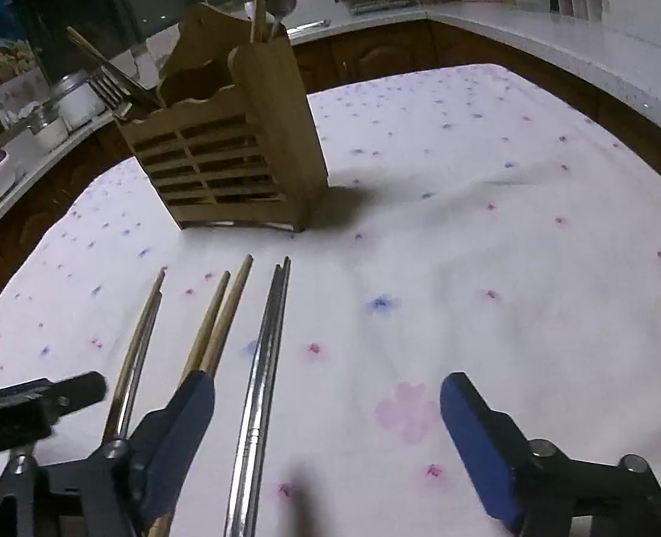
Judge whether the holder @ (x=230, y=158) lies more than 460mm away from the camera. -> No.
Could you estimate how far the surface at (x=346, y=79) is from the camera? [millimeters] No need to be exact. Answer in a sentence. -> From where the picture was taken, the surface at (x=346, y=79) is about 1166mm away.
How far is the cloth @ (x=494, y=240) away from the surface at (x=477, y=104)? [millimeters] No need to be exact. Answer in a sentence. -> As the crow flies, the cloth @ (x=494, y=240) to the surface at (x=477, y=104) is 245mm.
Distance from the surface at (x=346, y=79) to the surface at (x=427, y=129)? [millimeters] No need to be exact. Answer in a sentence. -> The vector from the surface at (x=427, y=129) to the surface at (x=346, y=79) has a length of 983mm.
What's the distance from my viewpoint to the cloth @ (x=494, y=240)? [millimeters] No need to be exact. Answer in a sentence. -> Looking through the camera, the cloth @ (x=494, y=240) is about 204mm away.
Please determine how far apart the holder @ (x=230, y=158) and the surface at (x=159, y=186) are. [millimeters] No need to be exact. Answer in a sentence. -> Taking depth into account, the holder @ (x=230, y=158) and the surface at (x=159, y=186) are 102mm apart.
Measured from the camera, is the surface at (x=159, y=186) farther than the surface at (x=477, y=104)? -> No.
